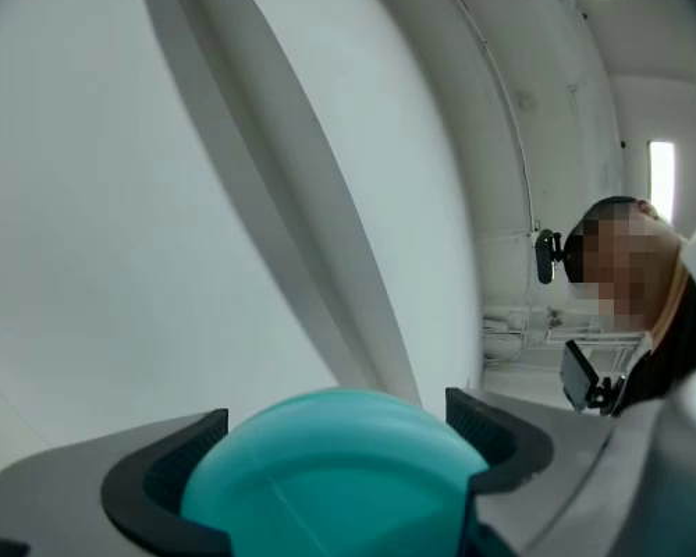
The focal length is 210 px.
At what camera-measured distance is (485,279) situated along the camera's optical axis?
1935mm

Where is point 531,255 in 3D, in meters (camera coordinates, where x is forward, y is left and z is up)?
(1.534, -1.605, 0.220)

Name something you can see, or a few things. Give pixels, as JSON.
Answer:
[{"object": "bottle", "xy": [333, 536]}]

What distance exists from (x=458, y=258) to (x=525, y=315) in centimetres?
147.3

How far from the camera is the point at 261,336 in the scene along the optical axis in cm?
43.2

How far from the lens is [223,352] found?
0.364m

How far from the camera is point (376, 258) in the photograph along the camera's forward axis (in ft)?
1.544

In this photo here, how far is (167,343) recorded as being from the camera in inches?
11.28

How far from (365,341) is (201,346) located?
0.502 meters

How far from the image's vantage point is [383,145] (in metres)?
0.526

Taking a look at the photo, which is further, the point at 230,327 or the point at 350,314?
the point at 350,314

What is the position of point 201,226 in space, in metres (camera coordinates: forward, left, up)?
(0.345, 0.278, 0.103)

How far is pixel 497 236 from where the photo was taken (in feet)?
5.367

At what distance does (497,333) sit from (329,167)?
2.592m

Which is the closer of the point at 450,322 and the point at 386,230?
the point at 386,230

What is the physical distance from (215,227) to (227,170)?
131 mm

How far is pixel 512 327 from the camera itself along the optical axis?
1.962 meters

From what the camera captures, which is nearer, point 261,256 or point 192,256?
point 192,256
